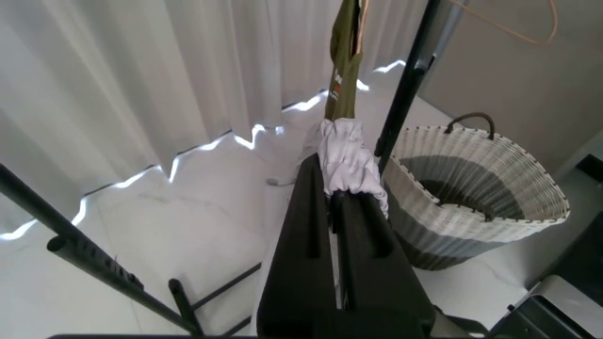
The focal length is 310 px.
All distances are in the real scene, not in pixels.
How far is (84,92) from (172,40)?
1.113 ft

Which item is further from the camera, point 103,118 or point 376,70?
point 376,70

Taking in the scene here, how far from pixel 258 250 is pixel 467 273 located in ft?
2.669

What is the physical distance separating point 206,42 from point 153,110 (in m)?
0.337

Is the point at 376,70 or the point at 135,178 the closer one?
the point at 135,178

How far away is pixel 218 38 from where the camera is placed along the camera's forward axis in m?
1.139

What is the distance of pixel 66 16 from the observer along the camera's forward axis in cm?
85.3

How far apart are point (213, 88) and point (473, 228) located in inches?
42.74

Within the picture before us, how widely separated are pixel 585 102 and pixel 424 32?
115.3 centimetres

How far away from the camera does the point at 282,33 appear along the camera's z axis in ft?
4.225

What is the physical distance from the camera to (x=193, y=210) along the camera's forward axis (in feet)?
4.239

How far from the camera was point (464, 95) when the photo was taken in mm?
1612

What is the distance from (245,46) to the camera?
1207mm

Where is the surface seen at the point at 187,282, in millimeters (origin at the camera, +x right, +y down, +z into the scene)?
(-396, 412, 1109)

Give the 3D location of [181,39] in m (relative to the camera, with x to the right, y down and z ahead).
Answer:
(-0.407, -0.457, 1.075)

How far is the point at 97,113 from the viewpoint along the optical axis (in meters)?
1.087

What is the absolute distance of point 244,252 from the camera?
1.187 metres

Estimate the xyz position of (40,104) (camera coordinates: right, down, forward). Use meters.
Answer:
(-0.814, -0.203, 0.968)

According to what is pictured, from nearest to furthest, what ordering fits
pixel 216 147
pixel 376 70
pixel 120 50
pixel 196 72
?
pixel 120 50
pixel 196 72
pixel 216 147
pixel 376 70

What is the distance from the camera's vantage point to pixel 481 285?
1147 millimetres

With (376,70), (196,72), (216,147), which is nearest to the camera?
(196,72)

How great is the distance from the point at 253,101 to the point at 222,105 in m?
0.143

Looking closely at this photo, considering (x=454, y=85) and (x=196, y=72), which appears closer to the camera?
(x=196, y=72)
